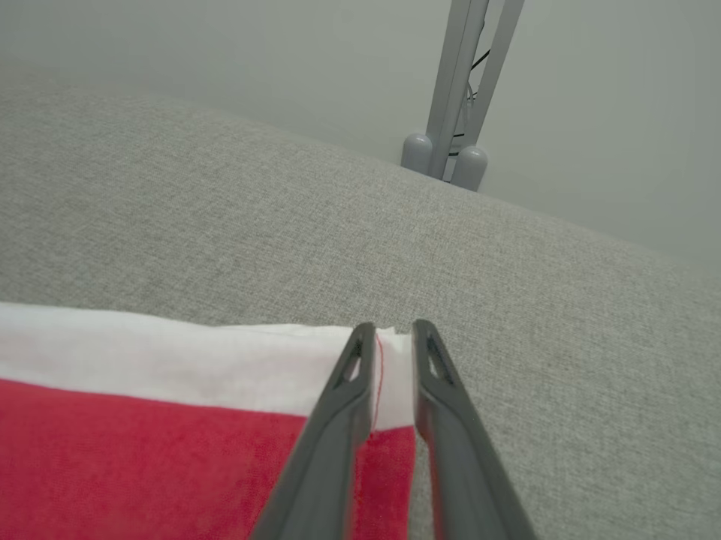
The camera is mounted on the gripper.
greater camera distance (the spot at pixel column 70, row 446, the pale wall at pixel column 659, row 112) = the pale wall at pixel column 659, row 112
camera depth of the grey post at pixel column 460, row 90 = 416 mm
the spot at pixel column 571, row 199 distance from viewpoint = 450 mm
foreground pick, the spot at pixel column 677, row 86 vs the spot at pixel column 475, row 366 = the spot at pixel column 475, row 366
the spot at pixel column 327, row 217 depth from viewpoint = 177 mm
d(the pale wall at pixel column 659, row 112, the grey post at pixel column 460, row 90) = 204 mm
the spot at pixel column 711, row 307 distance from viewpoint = 182 mm
